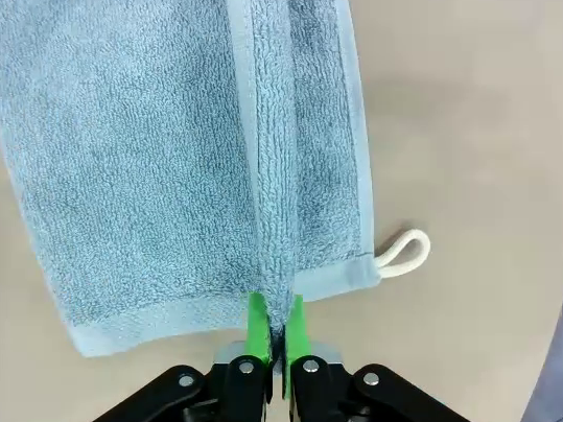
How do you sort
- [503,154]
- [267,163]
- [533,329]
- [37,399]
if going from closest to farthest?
[267,163]
[503,154]
[37,399]
[533,329]

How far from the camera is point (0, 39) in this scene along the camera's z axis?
0.436 feet

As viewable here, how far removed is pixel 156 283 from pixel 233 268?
0.040 metres

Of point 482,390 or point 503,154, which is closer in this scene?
point 503,154

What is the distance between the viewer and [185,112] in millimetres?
159

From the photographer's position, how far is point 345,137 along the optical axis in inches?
6.80

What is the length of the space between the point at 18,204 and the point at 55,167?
0.032m

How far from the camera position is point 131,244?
0.174 meters

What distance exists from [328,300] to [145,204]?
0.360 ft

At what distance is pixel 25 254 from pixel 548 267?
0.337 metres

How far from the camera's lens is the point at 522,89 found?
176 mm

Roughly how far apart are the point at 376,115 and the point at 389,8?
0.052 metres

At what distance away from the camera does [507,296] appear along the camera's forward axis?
0.737 feet

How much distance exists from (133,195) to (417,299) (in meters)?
0.168

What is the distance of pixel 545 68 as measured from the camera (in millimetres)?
173

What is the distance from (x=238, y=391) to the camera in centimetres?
9.4

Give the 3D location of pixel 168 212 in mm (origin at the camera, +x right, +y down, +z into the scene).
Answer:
(-52, 1, 172)

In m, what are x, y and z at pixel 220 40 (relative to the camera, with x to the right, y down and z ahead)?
(-0.025, -0.074, 0.152)

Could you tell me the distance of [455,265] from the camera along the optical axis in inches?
8.23

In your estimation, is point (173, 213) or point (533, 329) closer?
point (173, 213)

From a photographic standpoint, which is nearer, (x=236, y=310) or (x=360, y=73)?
(x=360, y=73)

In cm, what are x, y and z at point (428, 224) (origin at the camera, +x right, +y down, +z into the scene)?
(8.0, 0.7, 19.7)

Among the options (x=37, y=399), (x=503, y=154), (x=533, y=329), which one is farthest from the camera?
(x=533, y=329)
